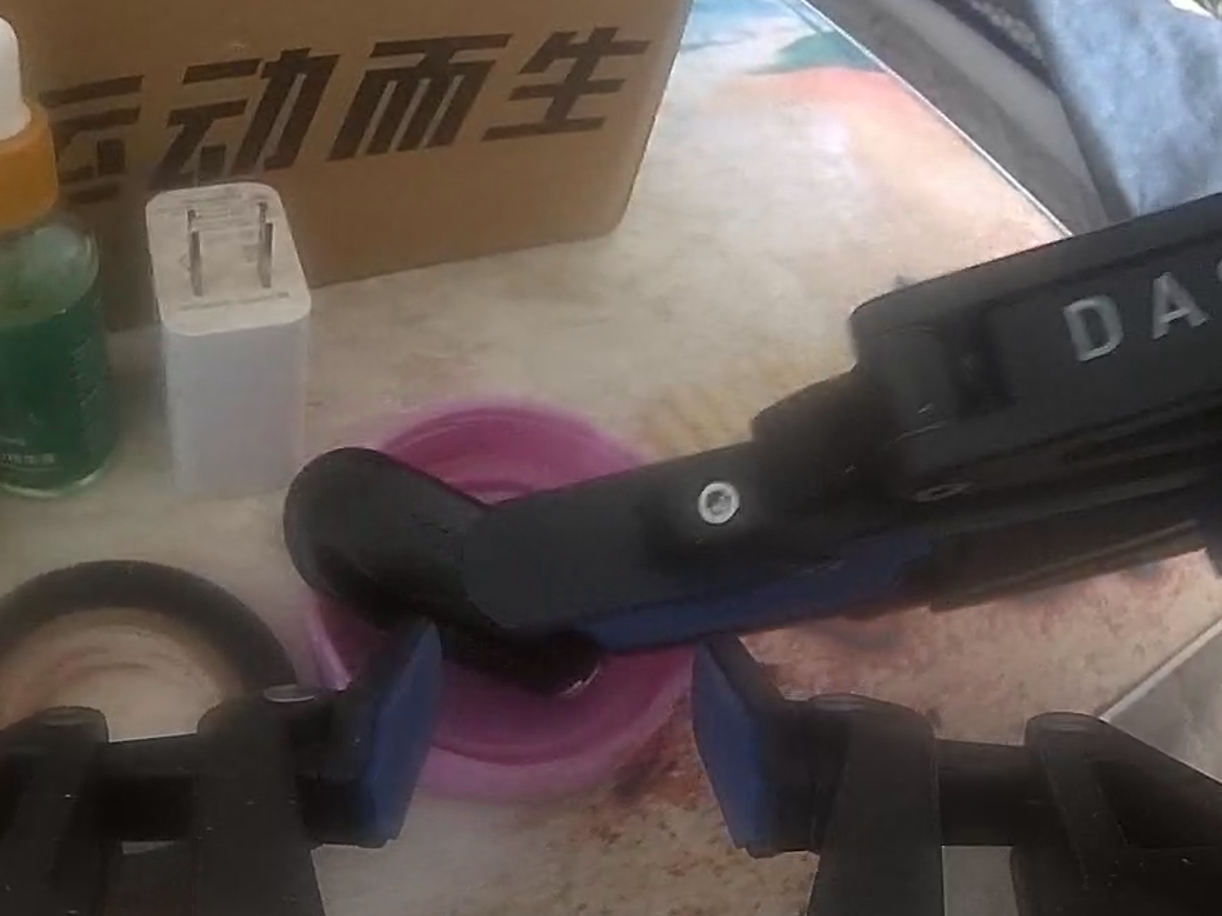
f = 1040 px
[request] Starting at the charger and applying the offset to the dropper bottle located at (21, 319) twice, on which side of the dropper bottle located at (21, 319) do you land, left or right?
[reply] Left.
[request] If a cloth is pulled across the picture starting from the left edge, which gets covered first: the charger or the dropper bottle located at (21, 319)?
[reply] The dropper bottle.
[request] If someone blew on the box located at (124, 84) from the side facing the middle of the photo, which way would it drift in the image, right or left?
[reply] Left.
